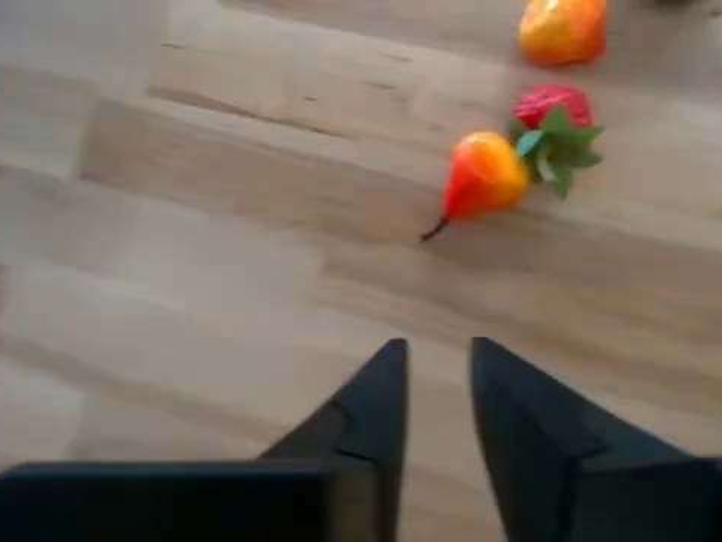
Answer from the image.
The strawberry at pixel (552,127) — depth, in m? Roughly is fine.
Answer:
0.17
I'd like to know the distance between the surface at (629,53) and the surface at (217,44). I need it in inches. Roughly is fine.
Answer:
7
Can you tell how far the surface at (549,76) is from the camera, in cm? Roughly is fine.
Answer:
20
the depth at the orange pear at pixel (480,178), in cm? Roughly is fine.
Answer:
17
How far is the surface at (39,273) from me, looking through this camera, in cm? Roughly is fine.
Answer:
22
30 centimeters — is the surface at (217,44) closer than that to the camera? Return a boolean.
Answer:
True
